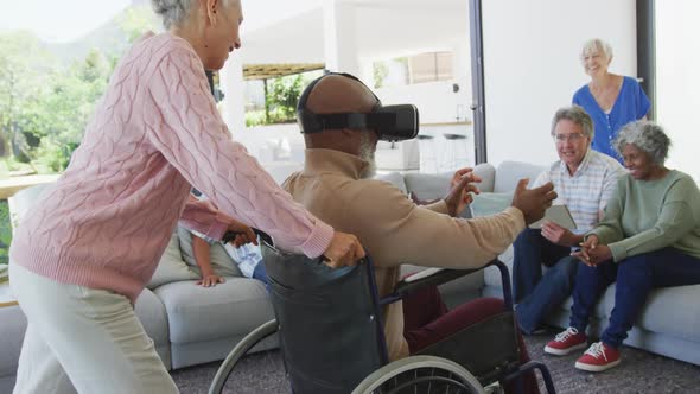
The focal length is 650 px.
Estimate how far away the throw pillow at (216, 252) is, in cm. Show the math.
Endpoints: (178, 246), (243, 276)
Actual size: about 37.7 cm
Apparent size = sqrt((243 - 178)^2 + (276 - 246)^2) = 72 px
Depth = focal length * actual size / apparent size = 650 * 37.7 / 72 = 340.3 cm
